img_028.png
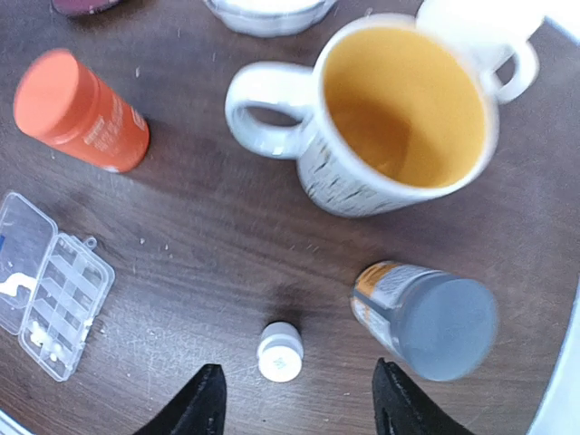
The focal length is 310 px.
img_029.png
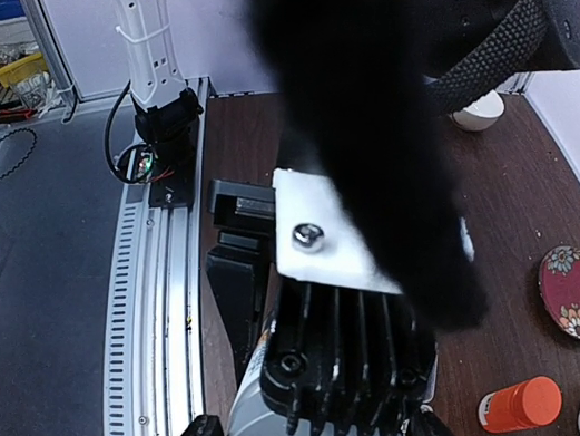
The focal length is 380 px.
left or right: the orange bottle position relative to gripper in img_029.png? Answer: right
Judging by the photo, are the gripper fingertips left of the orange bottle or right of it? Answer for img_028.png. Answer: right
